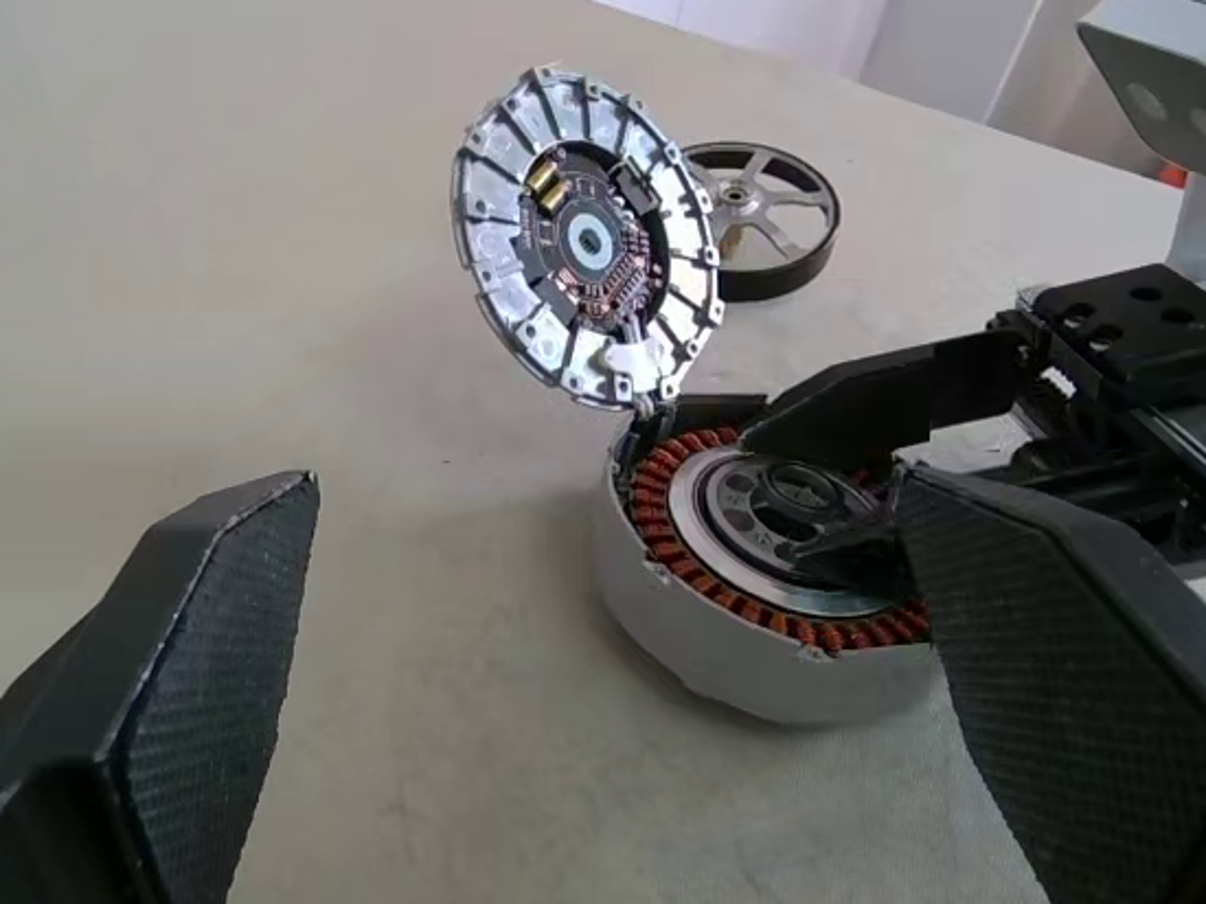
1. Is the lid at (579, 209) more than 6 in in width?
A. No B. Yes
A. No
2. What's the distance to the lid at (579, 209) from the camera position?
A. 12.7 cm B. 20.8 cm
B. 20.8 cm
